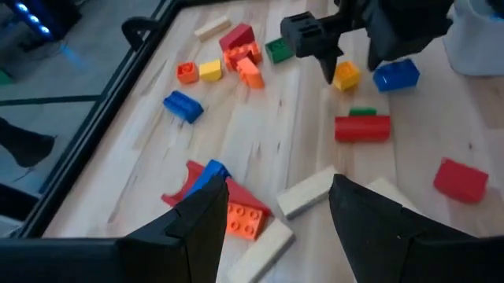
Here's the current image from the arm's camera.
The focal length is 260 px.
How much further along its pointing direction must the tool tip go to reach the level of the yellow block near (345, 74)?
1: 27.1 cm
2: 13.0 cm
1

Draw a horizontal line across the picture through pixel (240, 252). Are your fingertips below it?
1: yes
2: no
2

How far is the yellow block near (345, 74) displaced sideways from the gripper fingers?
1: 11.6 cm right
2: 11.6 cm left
1

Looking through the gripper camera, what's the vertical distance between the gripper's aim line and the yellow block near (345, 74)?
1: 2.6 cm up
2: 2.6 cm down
1

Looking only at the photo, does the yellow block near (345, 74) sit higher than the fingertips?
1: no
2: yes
2

